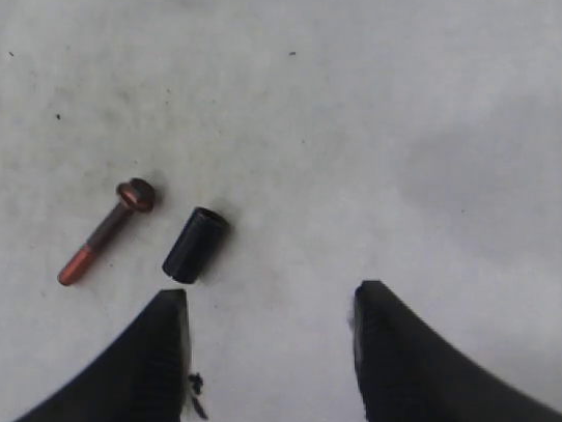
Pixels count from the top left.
For this image, determine the depth of the point at (300, 246).
=> It's roughly 9 in from the lens.
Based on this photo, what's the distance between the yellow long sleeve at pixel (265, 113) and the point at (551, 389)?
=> I can't tell, because I don't see any yellow long sleeve.
Give a pixel on the slim copper-coloured flanged bolt, and its distance along the optical axis in inches.
=> (108, 233), 10 in
I'd like the distance from the camera to the short black cylindrical sleeve.
=> It's roughly 9 in from the lens.
